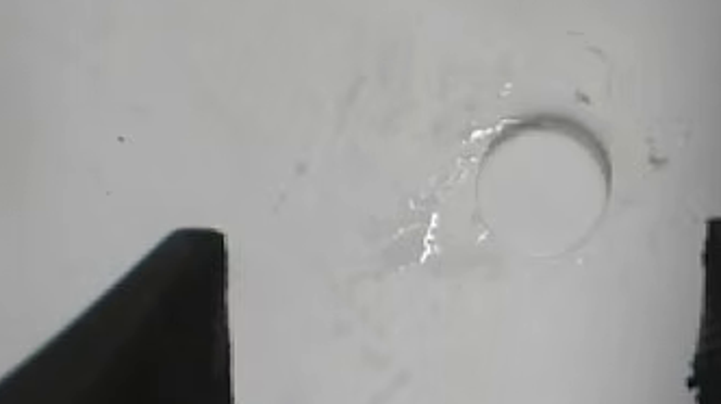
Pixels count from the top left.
Along the gripper's pointing direction, the cap lies ahead of the fingertips by eighteen centimetres.
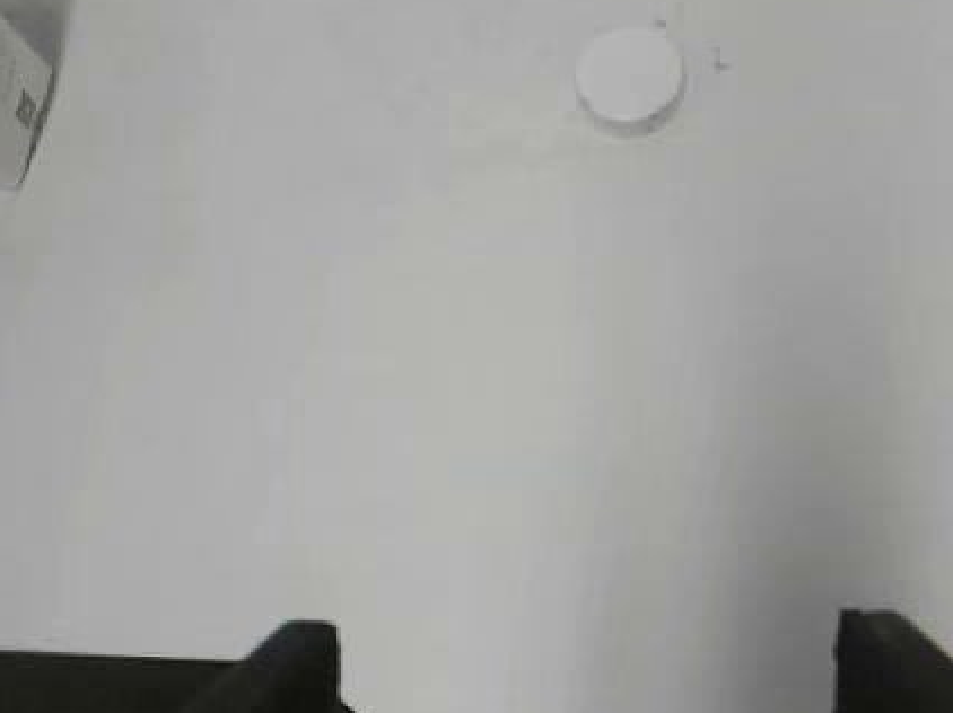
Along the gripper's pointing direction, the cap lies ahead of the fingertips by thirty-three centimetres.
